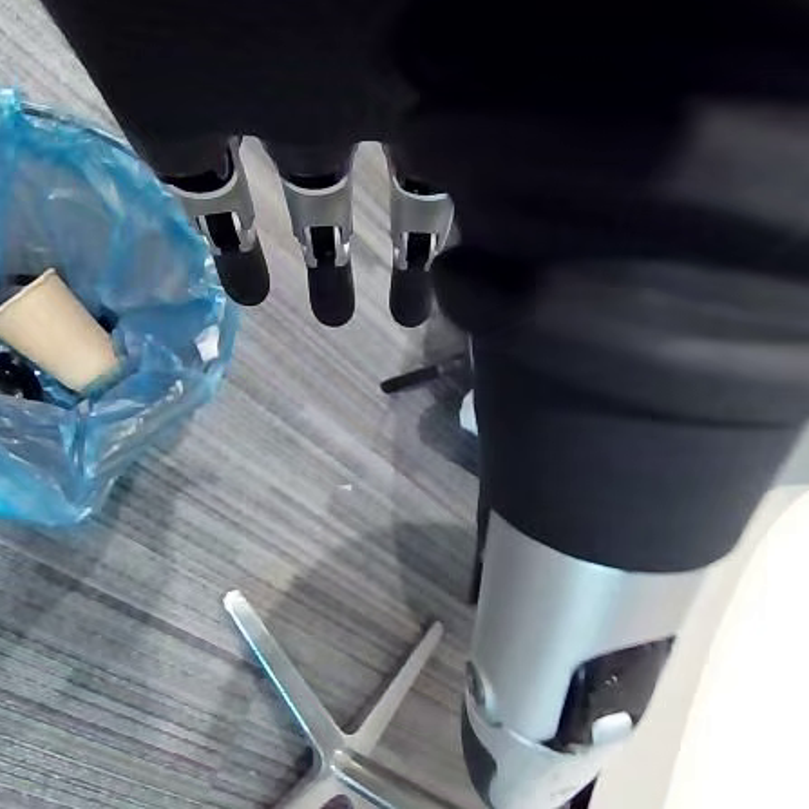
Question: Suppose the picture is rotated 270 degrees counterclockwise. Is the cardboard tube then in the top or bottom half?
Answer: top

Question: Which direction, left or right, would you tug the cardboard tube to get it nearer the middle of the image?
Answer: right

